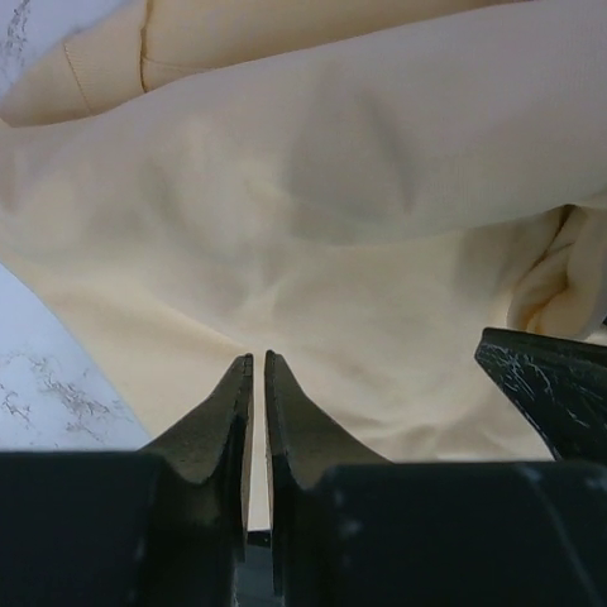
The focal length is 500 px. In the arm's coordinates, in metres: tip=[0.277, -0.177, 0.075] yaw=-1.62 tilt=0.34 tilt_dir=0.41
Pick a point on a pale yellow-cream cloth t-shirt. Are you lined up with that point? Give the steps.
Pale yellow-cream cloth t-shirt: at (344, 186)
Spot straight below the gripper: (269, 318)
Error right in the picture ≈ 0.021 m
Error up in the picture ≈ 0.057 m
Picture right, in the arm's axes = (cos(yaw), sin(yaw)) = (cos(-1.62), sin(-1.62)) = (-0.049, -0.999)
Picture up, in the arm's axes = (-sin(yaw), cos(yaw)) = (0.999, -0.049)
Move = error right * picture right + error up * picture up = 0.021 * (-0.049, -0.999) + 0.057 * (0.999, -0.049) = (0.056, -0.024) m
Target = tip + move = (0.277, -0.177) + (0.056, -0.024) = (0.333, -0.201) m
Distance to move = sqrt(0.056^2 + (-0.024)^2) = 0.061 m
Lined up (within 0.02 m)? 0.061 >= 0.02, so no
